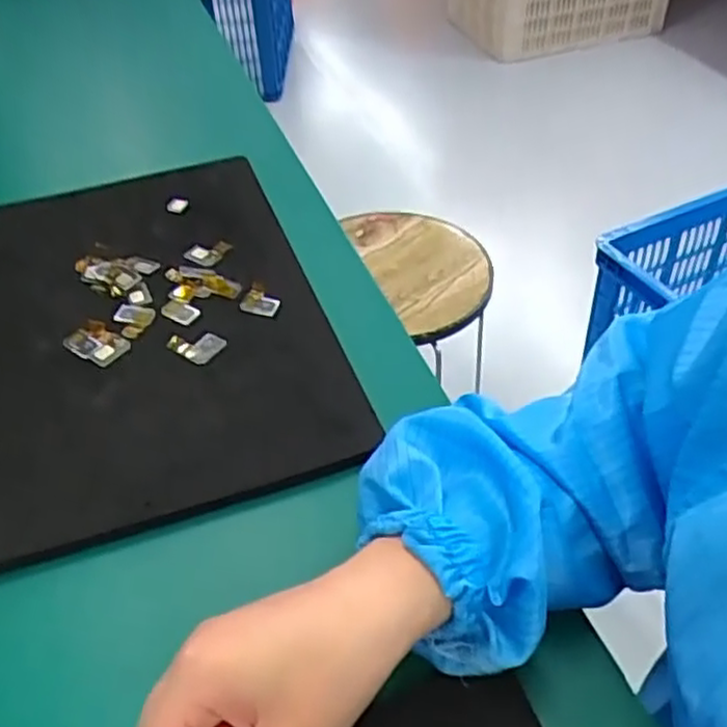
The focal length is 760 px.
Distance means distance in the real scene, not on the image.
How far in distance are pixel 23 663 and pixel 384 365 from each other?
0.971ft

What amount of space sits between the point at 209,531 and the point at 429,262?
71.2 centimetres

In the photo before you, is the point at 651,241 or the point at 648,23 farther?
the point at 648,23

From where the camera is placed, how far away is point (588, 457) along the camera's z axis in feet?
1.143

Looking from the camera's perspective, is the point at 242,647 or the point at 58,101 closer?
the point at 242,647

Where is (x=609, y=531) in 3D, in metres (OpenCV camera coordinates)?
(0.111, 0.076, 0.342)

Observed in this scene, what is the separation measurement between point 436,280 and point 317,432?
2.070ft

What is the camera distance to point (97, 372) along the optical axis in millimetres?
486

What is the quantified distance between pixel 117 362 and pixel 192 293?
0.077m

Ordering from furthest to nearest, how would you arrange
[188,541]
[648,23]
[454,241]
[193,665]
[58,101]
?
[648,23] → [58,101] → [454,241] → [188,541] → [193,665]

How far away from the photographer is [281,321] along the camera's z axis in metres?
0.524

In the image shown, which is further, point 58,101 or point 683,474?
point 58,101

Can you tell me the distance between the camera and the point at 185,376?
48.6 cm

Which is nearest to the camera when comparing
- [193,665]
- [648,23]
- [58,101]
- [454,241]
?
[193,665]

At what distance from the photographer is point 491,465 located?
0.334 m

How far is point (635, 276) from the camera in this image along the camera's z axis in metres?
1.111

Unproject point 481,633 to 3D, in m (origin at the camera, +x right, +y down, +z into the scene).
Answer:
(0.050, 0.114, 0.322)

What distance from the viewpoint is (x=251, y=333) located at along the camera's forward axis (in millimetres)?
512

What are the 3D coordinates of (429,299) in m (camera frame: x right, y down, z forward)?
(0.089, -0.086, 1.026)

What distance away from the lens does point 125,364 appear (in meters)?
0.492

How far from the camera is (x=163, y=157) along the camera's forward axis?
133.6 cm

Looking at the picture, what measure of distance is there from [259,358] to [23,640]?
211mm

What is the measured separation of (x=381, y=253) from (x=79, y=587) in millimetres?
790
